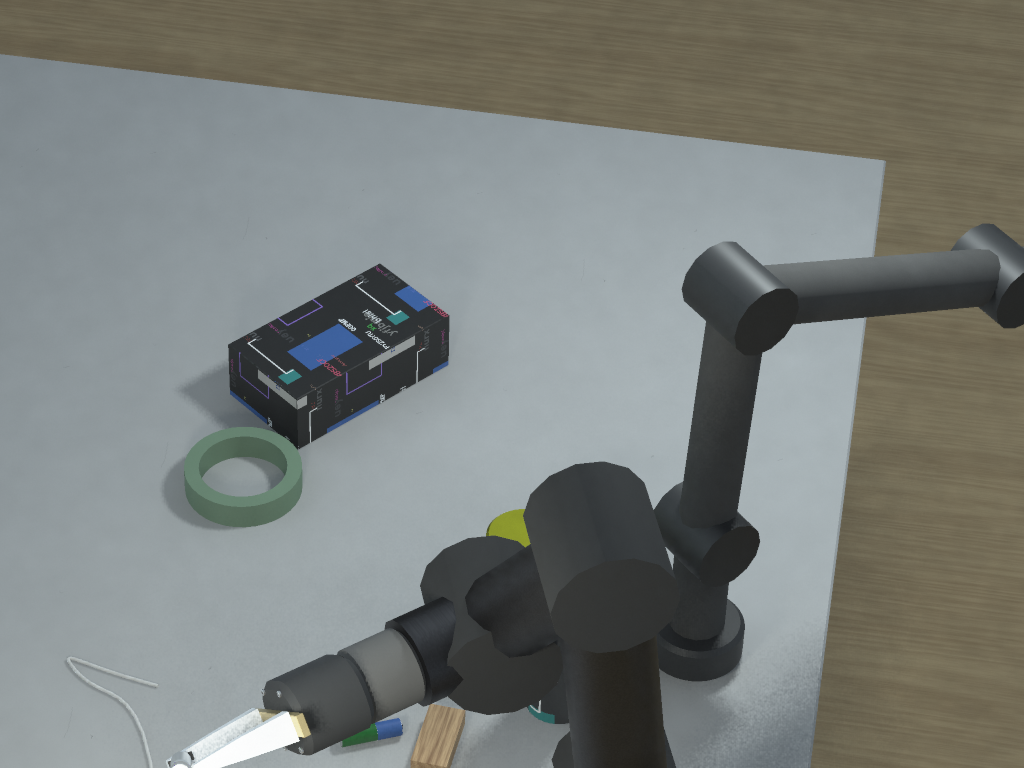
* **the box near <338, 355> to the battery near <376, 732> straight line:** 0.41 metres
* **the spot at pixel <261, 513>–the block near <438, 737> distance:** 0.30 metres
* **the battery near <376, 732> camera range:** 2.60 metres
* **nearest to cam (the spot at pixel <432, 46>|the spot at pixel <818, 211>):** the spot at pixel <818, 211>
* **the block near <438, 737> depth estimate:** 2.59 metres
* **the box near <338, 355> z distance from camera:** 2.86 metres
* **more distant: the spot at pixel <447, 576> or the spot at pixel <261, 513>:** the spot at pixel <261, 513>
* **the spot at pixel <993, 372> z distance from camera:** 4.31 metres
